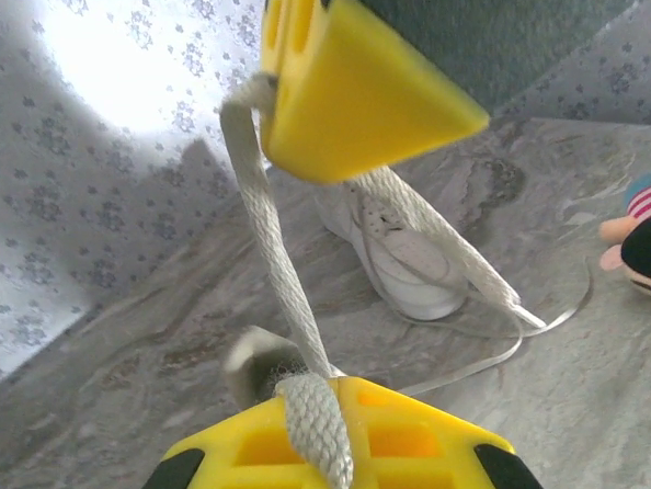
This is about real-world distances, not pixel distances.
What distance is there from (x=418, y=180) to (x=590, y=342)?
0.34 m

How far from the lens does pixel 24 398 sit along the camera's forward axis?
530 millimetres

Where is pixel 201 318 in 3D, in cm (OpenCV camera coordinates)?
(-15.9, 9.5, 55.3)

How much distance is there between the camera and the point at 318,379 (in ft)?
0.29

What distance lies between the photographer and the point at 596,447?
32.3cm

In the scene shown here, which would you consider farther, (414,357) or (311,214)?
(311,214)

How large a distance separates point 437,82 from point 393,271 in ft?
1.27

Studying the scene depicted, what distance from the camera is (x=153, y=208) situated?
666 millimetres

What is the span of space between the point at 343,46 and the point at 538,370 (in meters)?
0.39

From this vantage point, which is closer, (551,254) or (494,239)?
(551,254)

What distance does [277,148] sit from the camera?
88 millimetres

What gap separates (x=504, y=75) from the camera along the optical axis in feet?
0.23

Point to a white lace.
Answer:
(266, 235)

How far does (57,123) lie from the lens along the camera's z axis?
0.54 meters

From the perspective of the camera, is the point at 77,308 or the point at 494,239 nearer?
the point at 494,239

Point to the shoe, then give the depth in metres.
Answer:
(411, 264), 0.438 metres

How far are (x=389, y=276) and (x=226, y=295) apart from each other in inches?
9.26

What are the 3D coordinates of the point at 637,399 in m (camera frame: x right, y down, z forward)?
(0.250, 0.124, 0.340)

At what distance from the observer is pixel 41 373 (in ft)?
1.83
